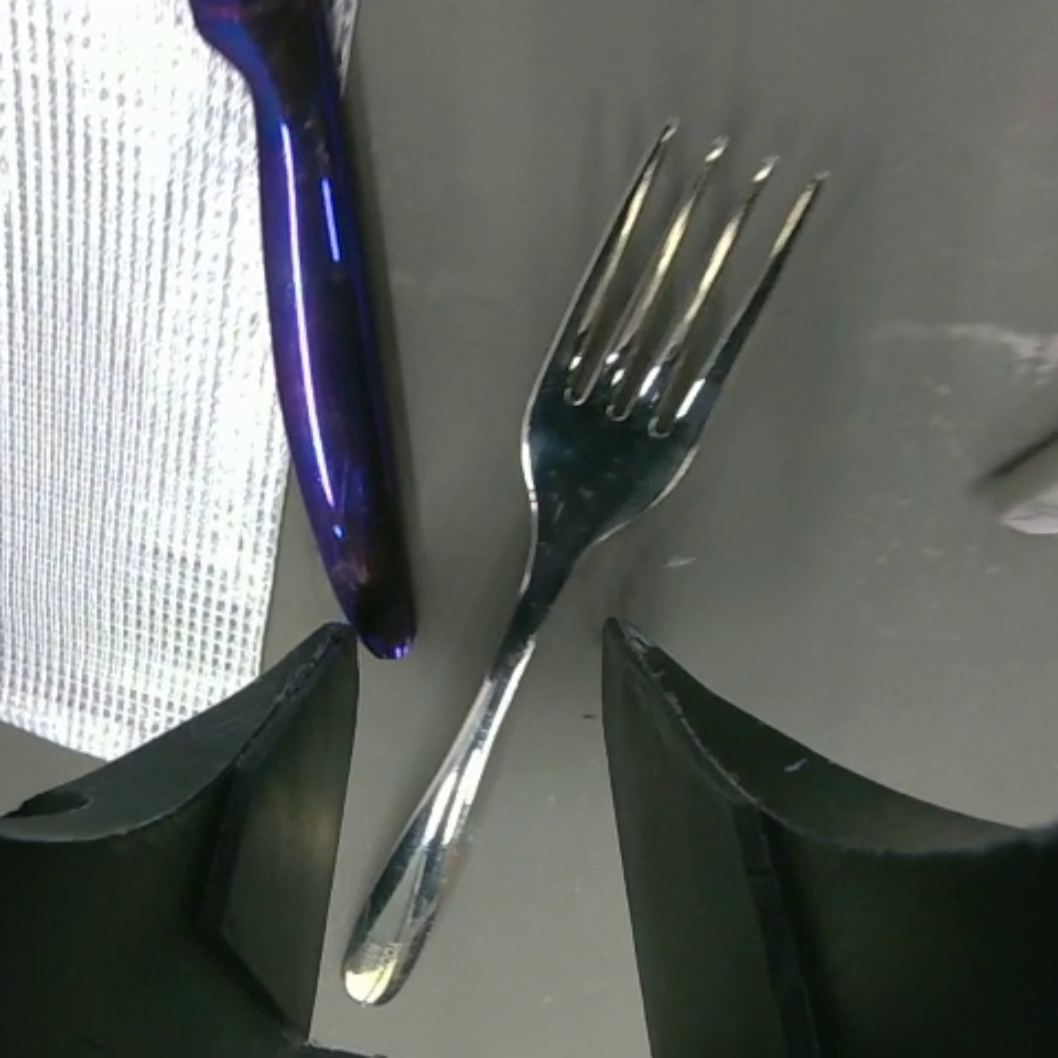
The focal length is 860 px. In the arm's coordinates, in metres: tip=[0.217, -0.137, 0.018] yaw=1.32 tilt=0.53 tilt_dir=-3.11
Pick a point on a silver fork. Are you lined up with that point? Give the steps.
Silver fork: at (618, 417)
Spot straight below the gripper: (481, 625)
Offset right in the picture ≈ 0.022 m
Offset up in the picture ≈ 0.039 m
Picture right, in the arm's axes = (cos(yaw), sin(yaw)) = (cos(1.32), sin(1.32)) = (0.248, 0.969)
Picture up, in the arm's axes = (-sin(yaw), cos(yaw)) = (-0.969, 0.248)
Move = offset right · picture right + offset up · picture up = 0.022 · (0.248, 0.969) + 0.039 · (-0.969, 0.248) = (-0.032, 0.031) m
Target = tip + move = (0.217, -0.137) + (-0.032, 0.031) = (0.185, -0.106) m
Length of the move = √((-0.032)² + 0.031²) = 0.045 m
Lined up (within 0.02 m)? 0.045 ≥ 0.02, so no
